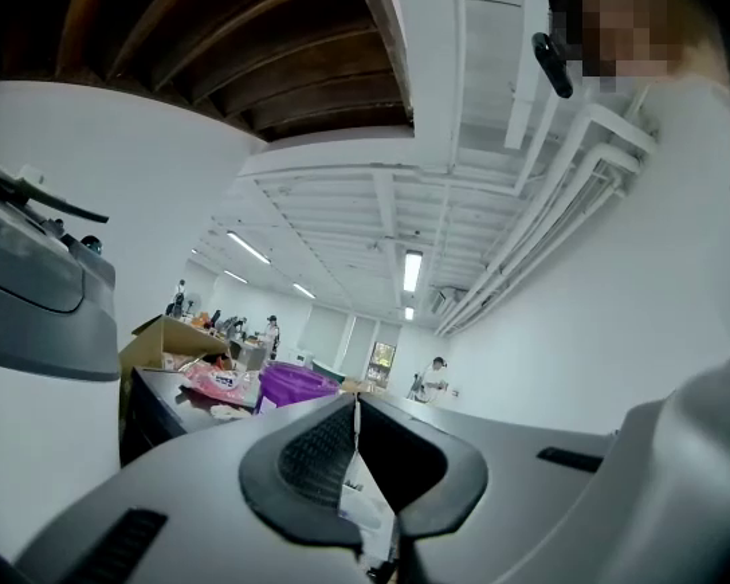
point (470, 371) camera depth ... 3.10 meters.
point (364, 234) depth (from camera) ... 2.70 meters.
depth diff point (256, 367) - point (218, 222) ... 0.55 meters.
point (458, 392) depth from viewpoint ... 3.32 meters.
